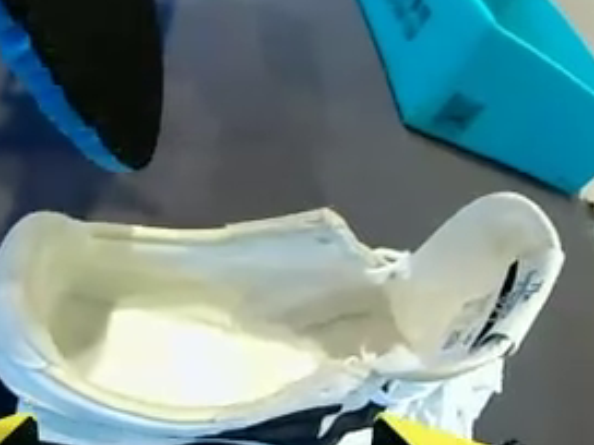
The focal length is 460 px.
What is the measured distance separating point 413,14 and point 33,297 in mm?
451

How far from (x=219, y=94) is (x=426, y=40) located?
0.216m

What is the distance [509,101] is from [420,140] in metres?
0.101

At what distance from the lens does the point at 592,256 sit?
50.7 cm

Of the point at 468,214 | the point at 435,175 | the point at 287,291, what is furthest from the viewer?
the point at 435,175

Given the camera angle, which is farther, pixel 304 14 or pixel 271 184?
pixel 304 14

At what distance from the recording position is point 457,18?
37.4 cm

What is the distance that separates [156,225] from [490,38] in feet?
1.008

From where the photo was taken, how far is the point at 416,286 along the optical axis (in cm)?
18.4

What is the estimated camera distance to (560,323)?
402 millimetres

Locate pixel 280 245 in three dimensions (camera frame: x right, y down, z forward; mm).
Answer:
(-6, 9, 175)

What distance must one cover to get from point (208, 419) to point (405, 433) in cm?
7.4

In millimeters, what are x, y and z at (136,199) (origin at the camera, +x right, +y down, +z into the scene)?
(-98, -15, 271)

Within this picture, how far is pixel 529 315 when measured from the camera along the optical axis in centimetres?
12.3

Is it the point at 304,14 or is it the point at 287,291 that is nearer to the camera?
the point at 287,291

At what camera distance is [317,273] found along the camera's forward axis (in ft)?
0.608

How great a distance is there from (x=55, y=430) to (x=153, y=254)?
0.338 feet

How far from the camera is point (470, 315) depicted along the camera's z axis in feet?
0.510

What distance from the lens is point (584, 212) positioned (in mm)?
554

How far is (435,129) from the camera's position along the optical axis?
1.442 ft

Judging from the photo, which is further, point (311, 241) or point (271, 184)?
point (271, 184)

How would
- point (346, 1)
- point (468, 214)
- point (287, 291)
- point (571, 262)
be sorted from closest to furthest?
point (468, 214) < point (287, 291) < point (571, 262) < point (346, 1)

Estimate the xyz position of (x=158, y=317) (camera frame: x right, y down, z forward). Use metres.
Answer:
(-0.059, 0.041, 0.189)
